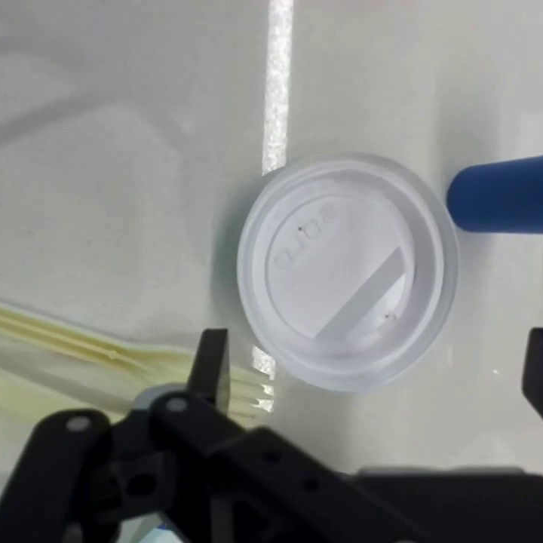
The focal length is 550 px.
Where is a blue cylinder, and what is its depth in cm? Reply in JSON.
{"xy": [523, 194], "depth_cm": 19.9}
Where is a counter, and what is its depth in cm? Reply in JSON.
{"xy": [107, 204], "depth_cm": 20.1}
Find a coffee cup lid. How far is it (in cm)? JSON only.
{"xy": [348, 273], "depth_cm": 23.2}
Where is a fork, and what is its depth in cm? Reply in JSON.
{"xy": [56, 338], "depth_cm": 20.0}
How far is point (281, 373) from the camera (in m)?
0.229
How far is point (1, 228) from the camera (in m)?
0.192
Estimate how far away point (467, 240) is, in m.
0.248
